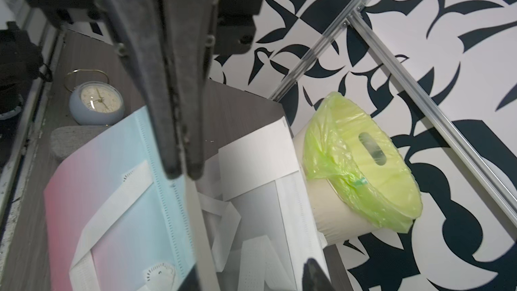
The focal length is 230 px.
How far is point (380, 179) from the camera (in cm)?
55.0
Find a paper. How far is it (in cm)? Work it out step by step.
Position in the image: (259, 157)
Endpoints: (221, 174), (292, 143)
Apparent span = √((292 − 221)² + (174 − 143)²) = 77 px
Real span ≈ 12.5 cm
Distance = focal length × real span / apparent span = 230 × 12.5 / 77 = 37.3 cm
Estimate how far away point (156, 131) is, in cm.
6.5
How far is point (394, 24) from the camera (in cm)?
67.2
